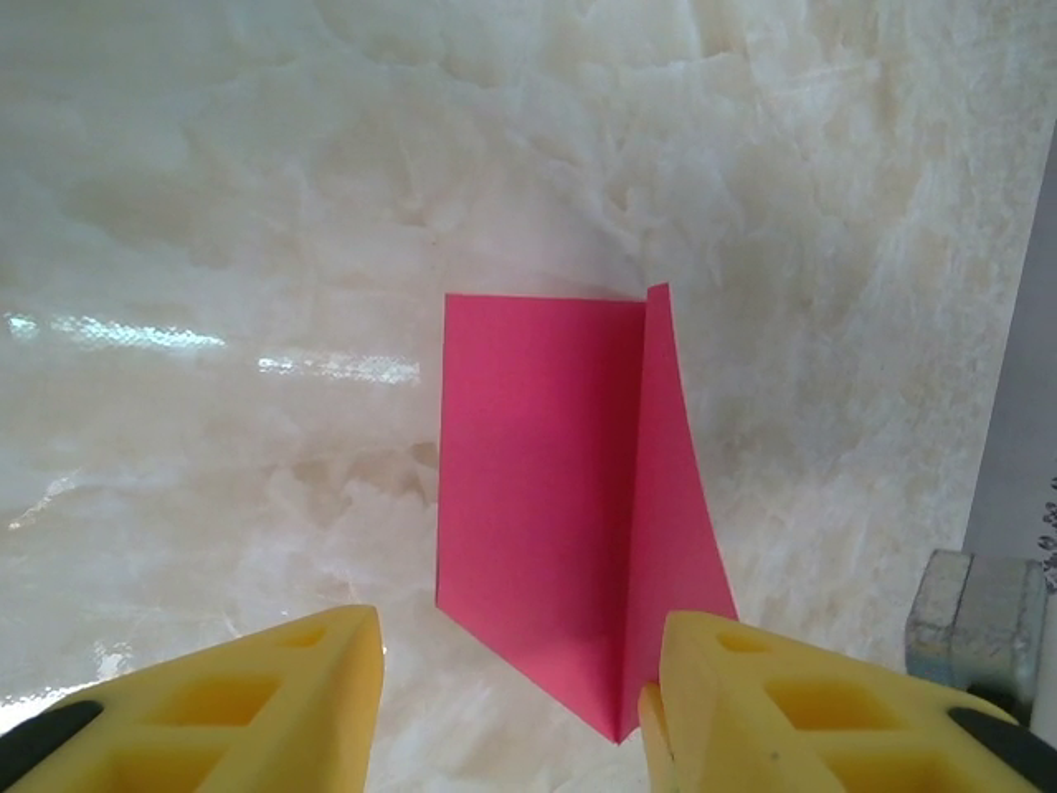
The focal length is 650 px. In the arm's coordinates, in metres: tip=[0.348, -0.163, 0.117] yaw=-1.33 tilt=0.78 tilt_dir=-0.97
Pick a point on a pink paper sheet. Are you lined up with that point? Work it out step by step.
Pink paper sheet: pixel (573, 536)
Spot straight below the gripper: (253, 472)
Gap right in the image ~ 0.115 m
Gap up in the image ~ -0.048 m
Image right, in the arm's axes = (cos(yaw), sin(yaw)) = (cos(-1.33), sin(-1.33)) = (0.238, -0.971)
Image up, in the arm's axes = (-sin(yaw), cos(yaw)) = (0.971, 0.238)
Move = gap right * image right + gap up * image up = 0.115 * (0.238, -0.971) + (-0.048) * (0.971, 0.238) = (-0.019, -0.123) m
Target = tip + move = (0.348, -0.163) + (-0.019, -0.123) = (0.329, -0.286) m
Distance to move = sqrt((-0.019)**2 + (-0.123)**2) = 0.124 m
Lined up (within 0.02 m)? 0.124 >= 0.02, so no
